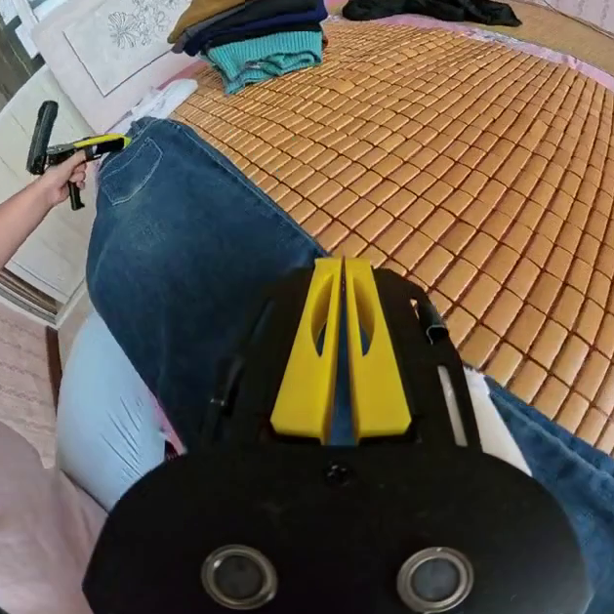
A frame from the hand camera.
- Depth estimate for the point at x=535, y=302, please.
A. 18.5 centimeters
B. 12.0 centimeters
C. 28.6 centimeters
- A
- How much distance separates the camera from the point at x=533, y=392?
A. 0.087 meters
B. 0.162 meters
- B
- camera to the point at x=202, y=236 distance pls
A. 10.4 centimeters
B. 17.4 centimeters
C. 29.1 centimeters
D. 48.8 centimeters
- C
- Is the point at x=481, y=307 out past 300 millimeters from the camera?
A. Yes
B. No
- B
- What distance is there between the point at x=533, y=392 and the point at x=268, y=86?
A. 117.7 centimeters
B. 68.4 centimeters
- B
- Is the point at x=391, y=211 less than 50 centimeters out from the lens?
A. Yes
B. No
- A
